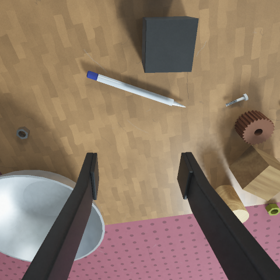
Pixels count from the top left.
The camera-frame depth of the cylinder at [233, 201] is 11.4 inches.
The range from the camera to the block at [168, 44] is 7.0 inches.
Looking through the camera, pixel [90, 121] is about 10.0 inches away.
